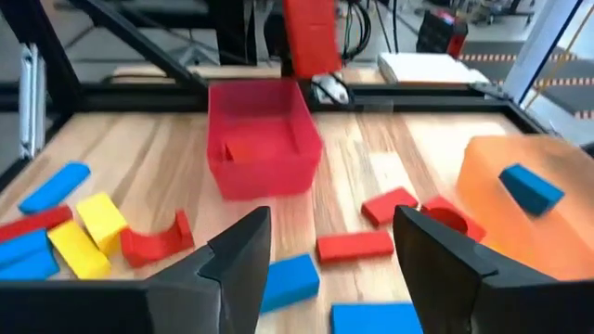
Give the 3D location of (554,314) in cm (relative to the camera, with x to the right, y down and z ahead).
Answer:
(3.7, 2.1, 4.4)

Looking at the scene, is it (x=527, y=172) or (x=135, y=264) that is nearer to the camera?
(x=135, y=264)

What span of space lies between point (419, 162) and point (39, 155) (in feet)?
1.698

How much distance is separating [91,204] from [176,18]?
0.572 m

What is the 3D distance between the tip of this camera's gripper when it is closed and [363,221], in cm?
24.1

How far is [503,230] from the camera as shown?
0.966 feet

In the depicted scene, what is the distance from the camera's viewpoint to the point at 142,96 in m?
0.499

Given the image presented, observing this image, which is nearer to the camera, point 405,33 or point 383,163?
point 383,163

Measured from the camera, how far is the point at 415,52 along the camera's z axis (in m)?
2.952

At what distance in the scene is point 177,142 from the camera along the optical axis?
0.433m

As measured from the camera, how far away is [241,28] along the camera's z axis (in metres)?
0.743

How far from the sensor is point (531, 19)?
3.763 meters

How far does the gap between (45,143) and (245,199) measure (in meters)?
0.308

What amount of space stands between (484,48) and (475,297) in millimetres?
3755

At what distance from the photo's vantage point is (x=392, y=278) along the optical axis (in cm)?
28.9

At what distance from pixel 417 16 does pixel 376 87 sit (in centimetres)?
381.5

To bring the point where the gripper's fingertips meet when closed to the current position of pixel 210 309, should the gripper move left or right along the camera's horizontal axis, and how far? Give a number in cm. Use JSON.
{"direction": "left", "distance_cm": 2.8}

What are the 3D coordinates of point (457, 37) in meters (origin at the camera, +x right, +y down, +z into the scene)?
(1.312, -1.105, 2.504)

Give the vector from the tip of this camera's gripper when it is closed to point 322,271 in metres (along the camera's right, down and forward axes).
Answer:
(0.010, 0.081, 0.182)

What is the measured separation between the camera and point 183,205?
1.137 feet

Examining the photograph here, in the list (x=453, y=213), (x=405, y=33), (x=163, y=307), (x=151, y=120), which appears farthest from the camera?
(x=405, y=33)

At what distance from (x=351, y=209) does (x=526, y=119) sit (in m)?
0.358

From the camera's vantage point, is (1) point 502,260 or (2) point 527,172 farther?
(2) point 527,172

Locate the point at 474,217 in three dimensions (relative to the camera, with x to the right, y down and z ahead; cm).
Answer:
(20.1, 5.6, 34.5)

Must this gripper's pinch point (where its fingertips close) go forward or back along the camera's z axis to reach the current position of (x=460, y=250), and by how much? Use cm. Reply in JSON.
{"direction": "back", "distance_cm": 3.9}

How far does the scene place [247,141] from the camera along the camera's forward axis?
0.437 metres

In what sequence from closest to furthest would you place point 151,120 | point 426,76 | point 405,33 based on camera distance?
1. point 151,120
2. point 426,76
3. point 405,33
